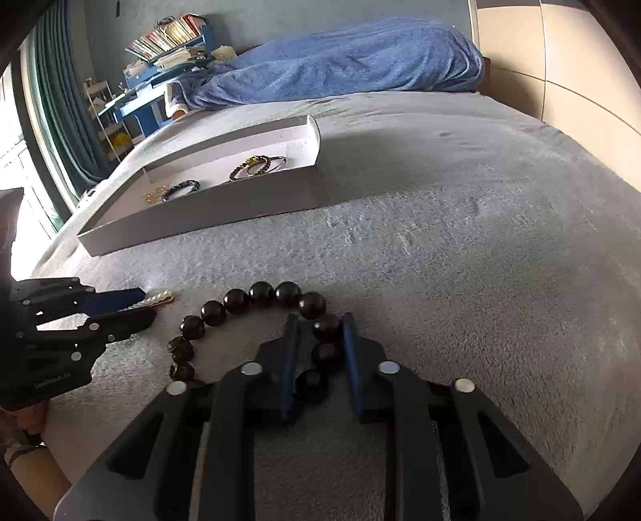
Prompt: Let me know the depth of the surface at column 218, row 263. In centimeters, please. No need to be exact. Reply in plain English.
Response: Relative to the camera, the surface at column 218, row 263 sits at a depth of 16 centimeters.

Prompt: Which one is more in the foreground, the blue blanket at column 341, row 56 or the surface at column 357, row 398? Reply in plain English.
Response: Between the surface at column 357, row 398 and the blue blanket at column 341, row 56, the nearer to the camera turns out to be the surface at column 357, row 398.

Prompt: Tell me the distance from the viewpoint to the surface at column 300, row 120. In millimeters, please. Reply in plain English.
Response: Looking through the camera, the surface at column 300, row 120 is about 298 millimeters away.

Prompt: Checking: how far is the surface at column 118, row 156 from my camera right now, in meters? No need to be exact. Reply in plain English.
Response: From the viewpoint of this photo, the surface at column 118, row 156 is 1.47 meters away.

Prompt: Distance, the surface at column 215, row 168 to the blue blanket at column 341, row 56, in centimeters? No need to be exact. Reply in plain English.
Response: The real-world distance between the surface at column 215, row 168 and the blue blanket at column 341, row 56 is approximately 85 centimeters.

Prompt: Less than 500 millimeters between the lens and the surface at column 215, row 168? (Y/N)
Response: Y.

